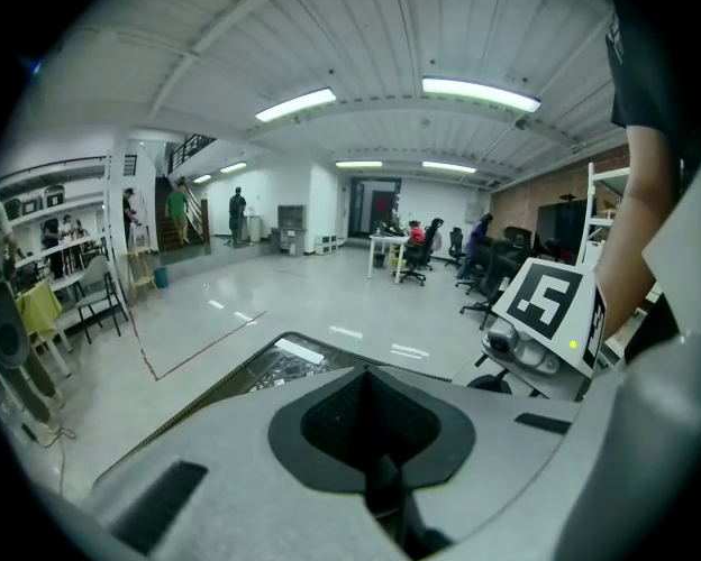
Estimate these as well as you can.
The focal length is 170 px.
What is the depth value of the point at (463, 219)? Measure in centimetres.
470.7

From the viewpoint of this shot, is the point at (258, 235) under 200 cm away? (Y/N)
N

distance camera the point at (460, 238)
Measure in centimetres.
446.2

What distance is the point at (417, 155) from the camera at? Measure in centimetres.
335.9

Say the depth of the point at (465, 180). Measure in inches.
160.3

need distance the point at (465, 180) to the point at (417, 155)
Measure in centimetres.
200.8

